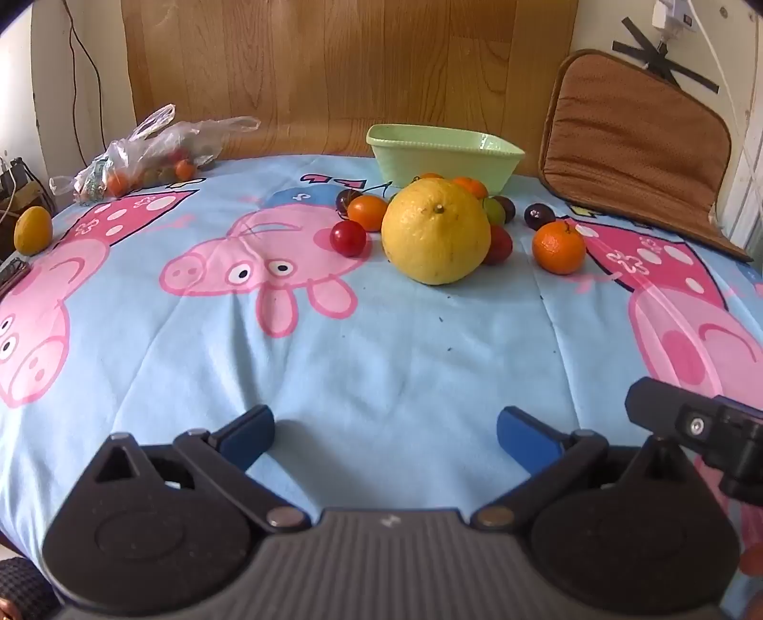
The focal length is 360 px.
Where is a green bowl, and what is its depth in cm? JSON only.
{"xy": [406, 151], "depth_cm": 32.3}
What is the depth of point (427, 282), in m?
0.211
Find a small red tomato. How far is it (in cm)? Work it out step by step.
Pixel: (348, 235)
Opposite edges: (331, 229), (365, 246)
Span in the image = sqrt((365 - 331)^2 + (246 - 229)^2) = 38 px
Real span: about 2.6 cm
Depth = focal length * real span / span in the image = 360 * 2.6 / 38 = 24.6 cm
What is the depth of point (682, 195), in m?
0.428
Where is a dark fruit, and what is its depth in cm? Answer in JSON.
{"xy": [539, 214], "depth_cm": 28.4}
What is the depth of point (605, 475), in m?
0.075
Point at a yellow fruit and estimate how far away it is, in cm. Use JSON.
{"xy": [435, 227], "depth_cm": 18.5}
